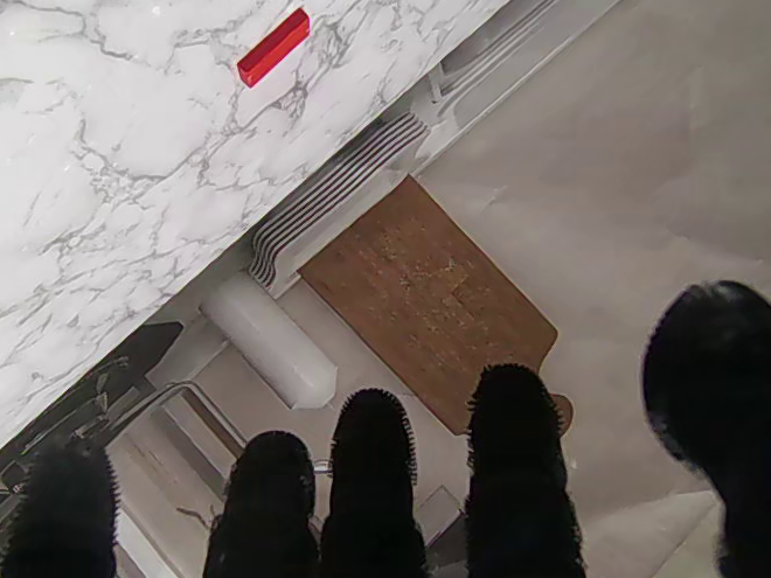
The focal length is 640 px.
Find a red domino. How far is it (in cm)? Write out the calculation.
Pixel: (276, 47)
Edge pixels: (241, 78), (309, 16)
Size in the image = √((309 − 241)² + (78 − 16)²) = 92 px
Physical size ≈ 4.7 cm
Distance from the camera = focal length × physical size ÷ size in the image = 640 × 4.7 ÷ 92 = 32.7 cm
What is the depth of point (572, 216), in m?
0.710
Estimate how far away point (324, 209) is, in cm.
67.5
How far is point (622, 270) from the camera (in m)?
0.705
